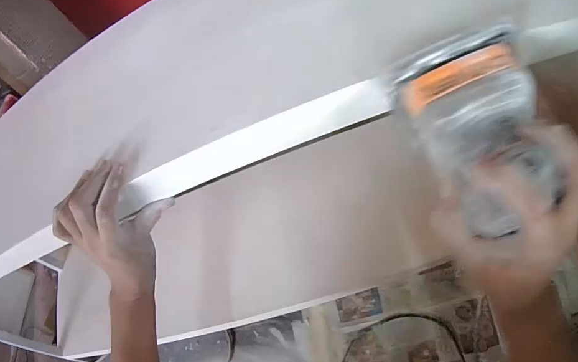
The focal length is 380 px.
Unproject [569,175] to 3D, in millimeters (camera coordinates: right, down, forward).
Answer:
(163, -4, 180)

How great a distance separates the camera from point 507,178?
0.178m

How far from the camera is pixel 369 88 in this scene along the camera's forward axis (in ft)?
0.869

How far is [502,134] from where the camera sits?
0.209 metres

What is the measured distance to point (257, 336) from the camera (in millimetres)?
858

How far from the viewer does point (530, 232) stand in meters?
0.178

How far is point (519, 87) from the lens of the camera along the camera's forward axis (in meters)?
0.202

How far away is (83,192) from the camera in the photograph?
1.056ft

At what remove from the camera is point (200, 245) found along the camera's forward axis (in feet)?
2.986

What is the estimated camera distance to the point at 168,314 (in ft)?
2.922
